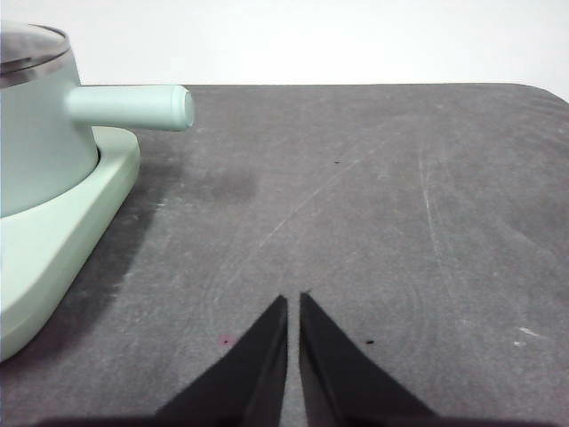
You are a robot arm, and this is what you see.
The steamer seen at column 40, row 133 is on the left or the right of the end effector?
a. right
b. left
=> b. left
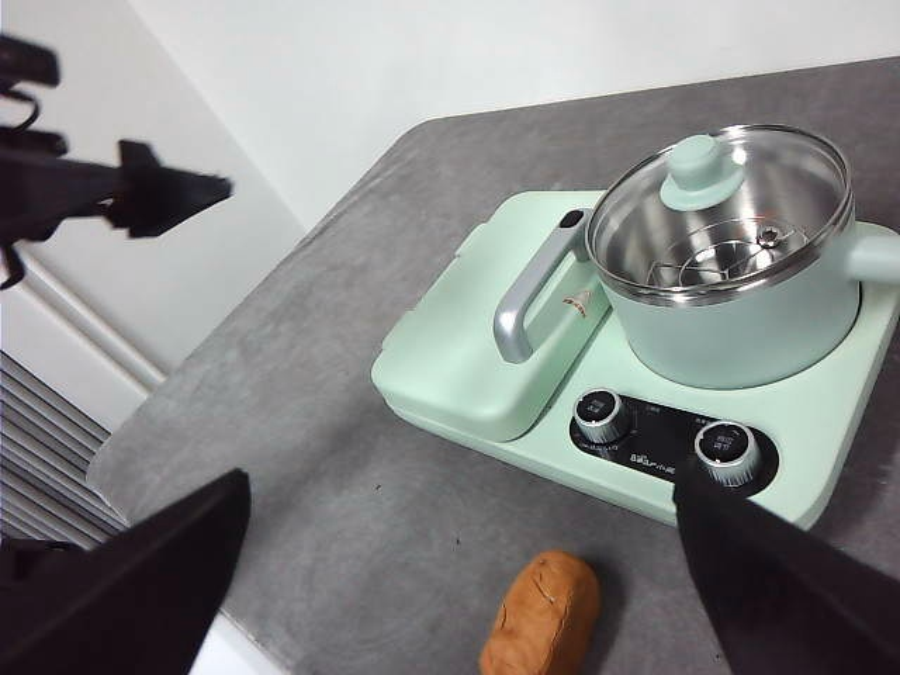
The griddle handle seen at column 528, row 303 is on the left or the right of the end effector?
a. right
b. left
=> a. right
